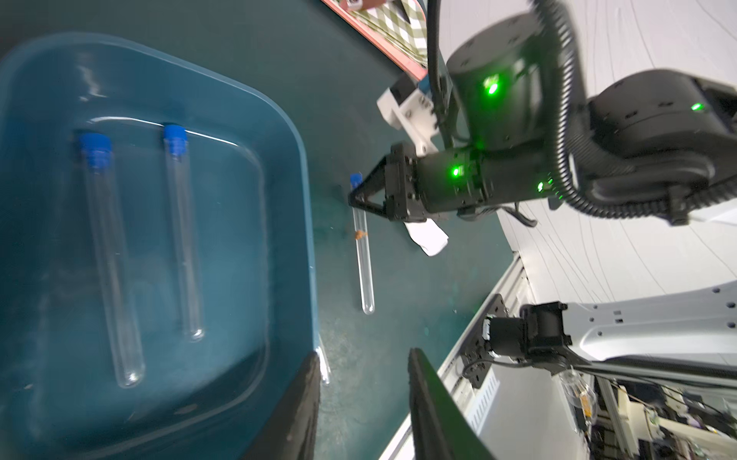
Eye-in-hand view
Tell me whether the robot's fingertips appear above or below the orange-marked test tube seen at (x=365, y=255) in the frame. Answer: below
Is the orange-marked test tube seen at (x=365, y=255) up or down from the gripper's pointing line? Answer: down
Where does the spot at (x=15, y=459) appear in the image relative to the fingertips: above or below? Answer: below
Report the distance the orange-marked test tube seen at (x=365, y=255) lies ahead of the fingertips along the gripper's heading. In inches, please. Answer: 8.4 in
